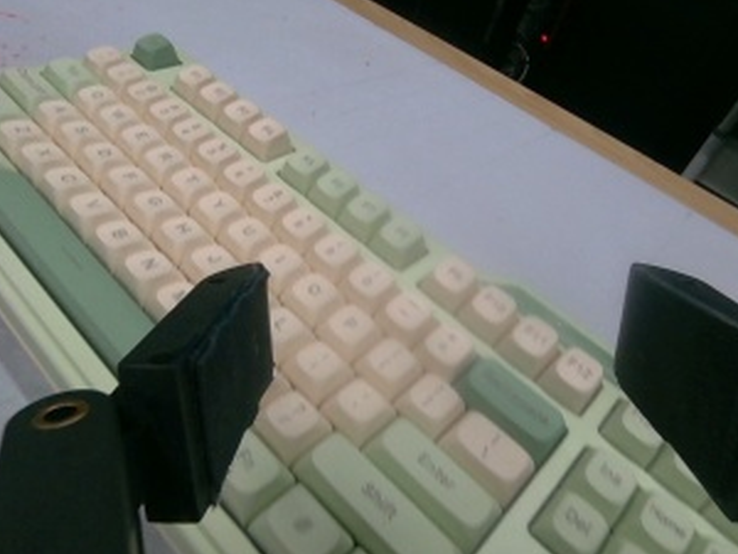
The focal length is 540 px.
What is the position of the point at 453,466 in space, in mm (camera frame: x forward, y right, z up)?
(154, 25, -55)

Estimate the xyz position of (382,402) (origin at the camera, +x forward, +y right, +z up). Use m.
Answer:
(0.166, 0.005, -0.039)

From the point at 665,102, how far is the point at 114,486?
1743 mm

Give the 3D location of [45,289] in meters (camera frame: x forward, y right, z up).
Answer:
(0.185, -0.108, -0.004)

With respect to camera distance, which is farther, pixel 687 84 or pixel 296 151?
pixel 687 84

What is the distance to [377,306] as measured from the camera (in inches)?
7.59

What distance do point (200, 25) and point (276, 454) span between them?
1.197 ft

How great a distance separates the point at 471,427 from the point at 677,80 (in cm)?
162.4

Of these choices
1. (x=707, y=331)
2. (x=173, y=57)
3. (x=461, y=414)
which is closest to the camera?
(x=707, y=331)

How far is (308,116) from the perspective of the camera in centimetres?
34.8

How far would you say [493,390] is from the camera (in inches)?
6.80

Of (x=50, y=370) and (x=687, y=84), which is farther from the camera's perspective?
(x=687, y=84)

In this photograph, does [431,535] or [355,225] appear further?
[355,225]

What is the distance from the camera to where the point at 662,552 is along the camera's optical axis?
14.4 centimetres

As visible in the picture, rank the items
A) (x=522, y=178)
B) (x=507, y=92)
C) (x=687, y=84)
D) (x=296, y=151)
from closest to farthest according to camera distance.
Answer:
(x=296, y=151)
(x=522, y=178)
(x=507, y=92)
(x=687, y=84)

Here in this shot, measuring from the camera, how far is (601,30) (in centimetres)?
153.5

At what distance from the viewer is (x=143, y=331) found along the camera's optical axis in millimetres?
170

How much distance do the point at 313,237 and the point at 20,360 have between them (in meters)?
0.11

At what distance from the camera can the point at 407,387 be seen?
0.571 feet

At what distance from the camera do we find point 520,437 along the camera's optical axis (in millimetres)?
165

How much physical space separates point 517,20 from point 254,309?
187.4 centimetres

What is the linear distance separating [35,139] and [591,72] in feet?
5.57

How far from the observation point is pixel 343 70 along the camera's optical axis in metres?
0.41
